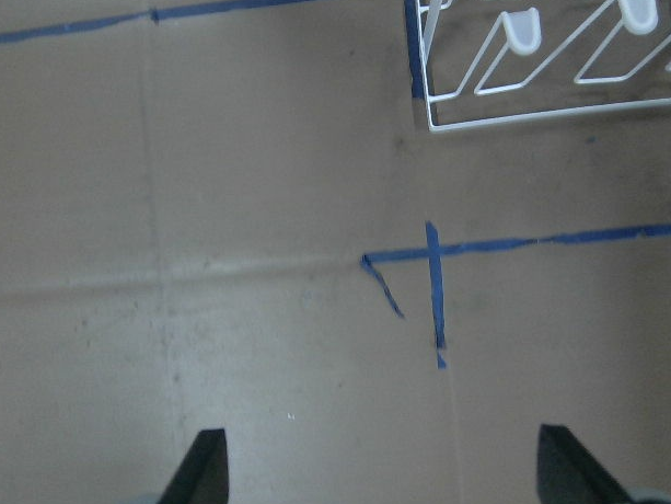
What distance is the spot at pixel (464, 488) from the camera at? 16.8 inches
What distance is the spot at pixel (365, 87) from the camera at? 18.5 inches
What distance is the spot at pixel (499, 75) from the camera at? 17.9 inches
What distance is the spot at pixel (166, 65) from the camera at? 19.6 inches
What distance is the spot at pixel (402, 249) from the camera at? 17.8 inches
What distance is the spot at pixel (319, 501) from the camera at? 17.4 inches
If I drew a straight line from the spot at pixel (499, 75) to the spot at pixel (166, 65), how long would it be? 12.5 inches
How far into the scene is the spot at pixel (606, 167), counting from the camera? 17.2 inches
